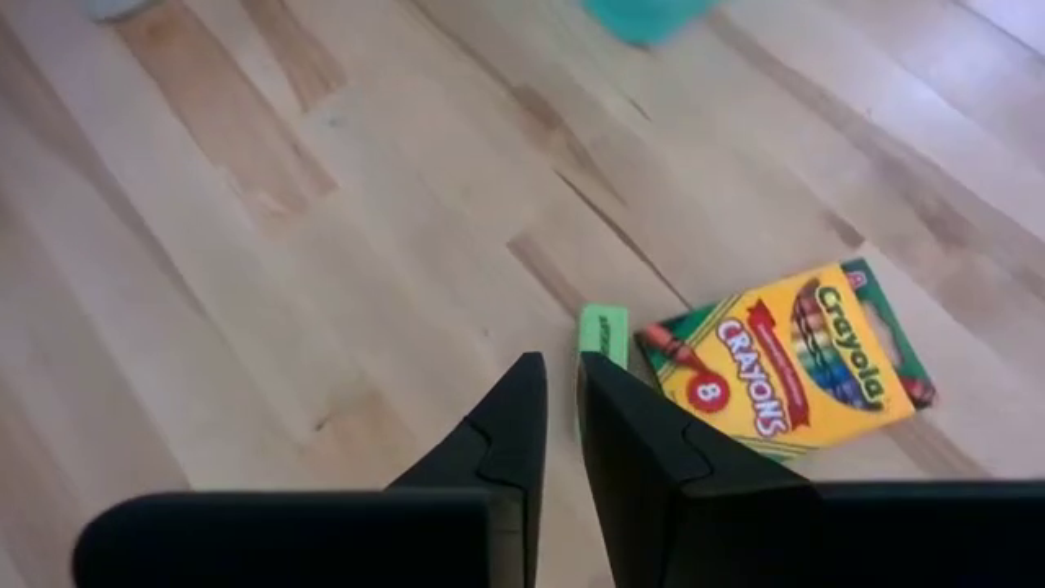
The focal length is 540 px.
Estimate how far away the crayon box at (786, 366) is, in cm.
22.4
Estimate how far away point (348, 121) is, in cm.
28.1
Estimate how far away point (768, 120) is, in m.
0.270
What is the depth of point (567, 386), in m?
0.239
